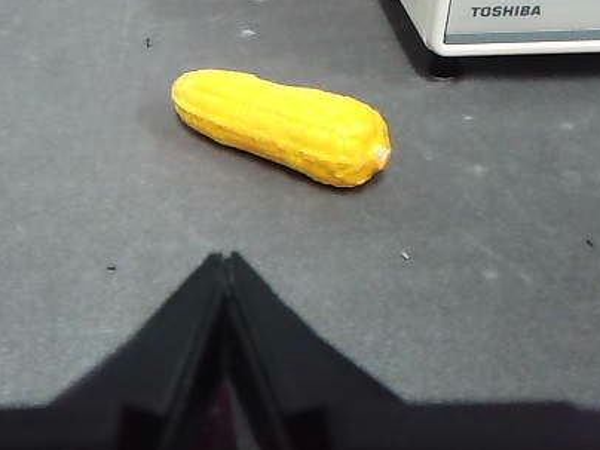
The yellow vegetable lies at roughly 13 inches from the camera.
